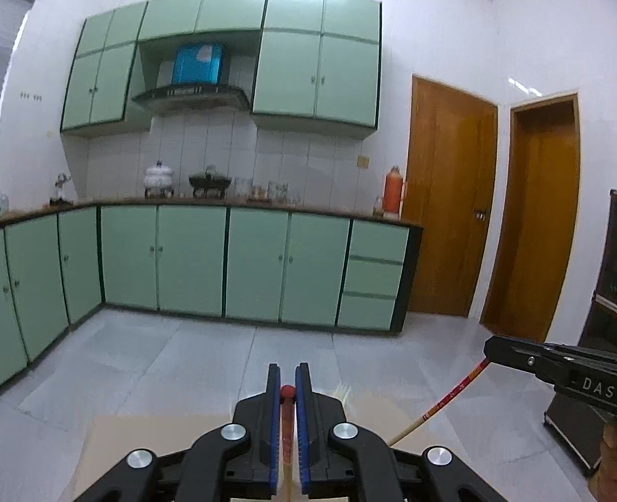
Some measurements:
How much further from the camera does the spot at pixel (480, 211) appear to be than the spot at pixel (154, 338) (m)?
The gap is 0.8 m.
Which one's further back, the spot at pixel (122, 449) or the spot at pixel (233, 238)?
That's the spot at pixel (233, 238).
Need the closer of the spot at pixel (272, 230) and the spot at pixel (192, 124) to the camera.
It's the spot at pixel (272, 230).
